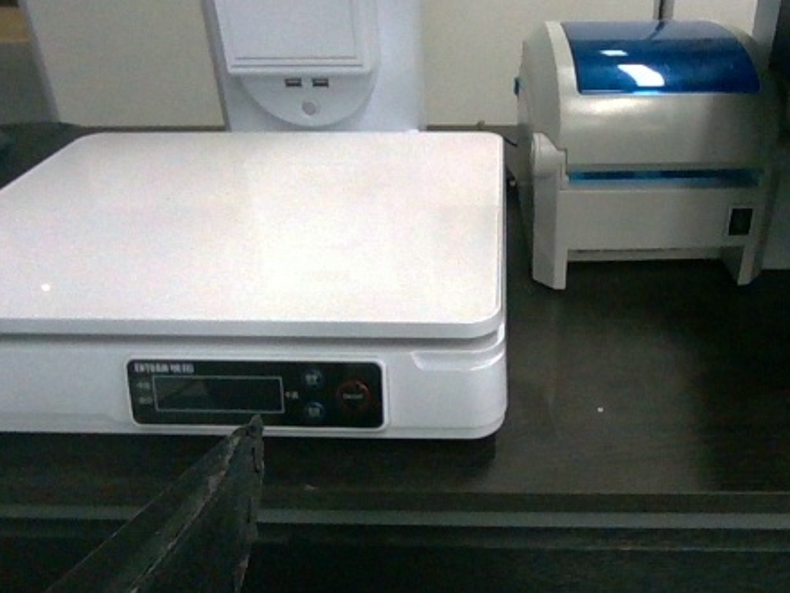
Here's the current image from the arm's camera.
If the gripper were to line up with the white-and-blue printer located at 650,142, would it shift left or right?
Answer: right
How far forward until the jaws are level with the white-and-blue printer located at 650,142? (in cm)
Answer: approximately 39.7 centimeters
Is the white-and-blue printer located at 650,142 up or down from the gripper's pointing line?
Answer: down
